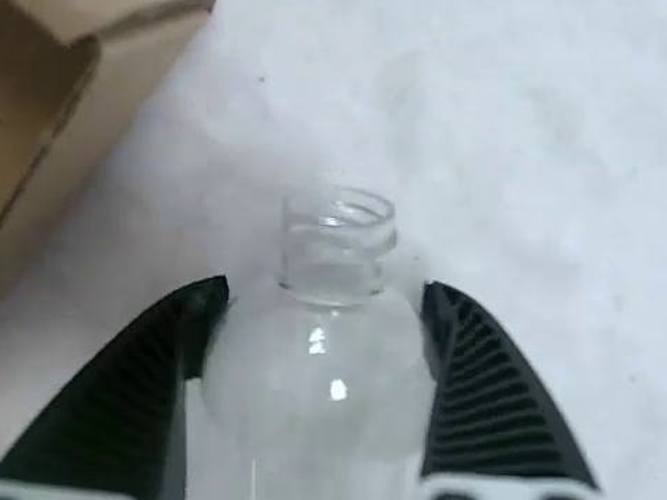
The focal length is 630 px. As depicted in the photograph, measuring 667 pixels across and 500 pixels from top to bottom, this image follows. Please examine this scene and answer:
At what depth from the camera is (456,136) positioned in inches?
5.18

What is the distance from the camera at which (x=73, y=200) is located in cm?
13.7

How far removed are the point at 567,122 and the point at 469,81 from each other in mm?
22

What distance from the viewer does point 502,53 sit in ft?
0.411

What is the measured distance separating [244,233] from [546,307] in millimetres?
70

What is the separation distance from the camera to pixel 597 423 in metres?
0.155

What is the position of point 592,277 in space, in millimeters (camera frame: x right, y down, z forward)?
(57, 6, 142)

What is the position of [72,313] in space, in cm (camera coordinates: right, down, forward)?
(-6.2, 1.5, 14.9)

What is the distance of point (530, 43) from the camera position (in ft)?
0.408

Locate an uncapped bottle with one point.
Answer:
(318, 380)

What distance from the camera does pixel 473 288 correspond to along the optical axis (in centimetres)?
14.4

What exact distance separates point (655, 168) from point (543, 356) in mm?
48

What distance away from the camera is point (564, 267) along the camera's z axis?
141 millimetres

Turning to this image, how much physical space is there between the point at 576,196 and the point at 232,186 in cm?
7.3

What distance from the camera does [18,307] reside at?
148 mm
